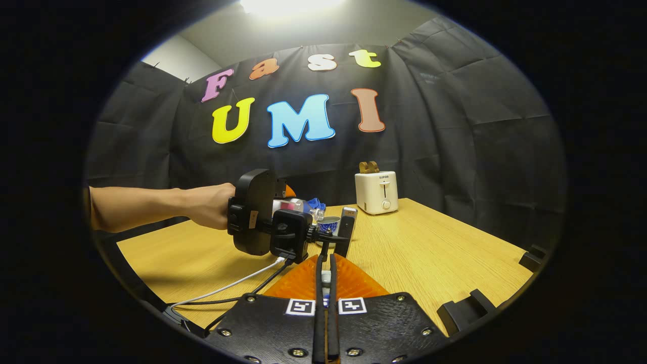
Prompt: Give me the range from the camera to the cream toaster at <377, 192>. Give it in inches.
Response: 21.1 inches

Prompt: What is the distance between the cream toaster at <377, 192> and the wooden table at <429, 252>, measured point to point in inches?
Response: 12.8 inches

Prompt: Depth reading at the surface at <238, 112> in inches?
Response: 30.4 inches

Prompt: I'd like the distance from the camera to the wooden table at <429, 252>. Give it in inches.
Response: 9.3 inches

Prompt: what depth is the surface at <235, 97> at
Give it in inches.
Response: 30.9 inches

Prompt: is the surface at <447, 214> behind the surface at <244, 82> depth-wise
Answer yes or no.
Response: no

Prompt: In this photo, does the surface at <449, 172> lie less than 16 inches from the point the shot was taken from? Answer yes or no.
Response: no

